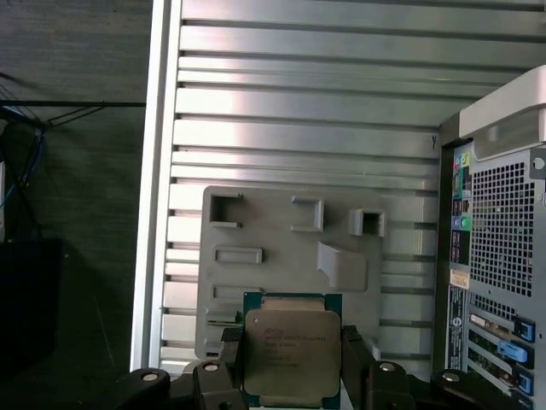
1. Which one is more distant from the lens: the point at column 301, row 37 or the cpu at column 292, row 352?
The point at column 301, row 37
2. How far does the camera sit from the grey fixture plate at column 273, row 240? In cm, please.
40.6 cm
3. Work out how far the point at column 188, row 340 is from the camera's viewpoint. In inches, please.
16.2 in
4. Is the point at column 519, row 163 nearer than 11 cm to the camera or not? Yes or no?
No
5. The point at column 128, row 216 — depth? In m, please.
1.264 m
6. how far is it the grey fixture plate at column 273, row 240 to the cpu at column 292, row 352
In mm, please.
258 mm
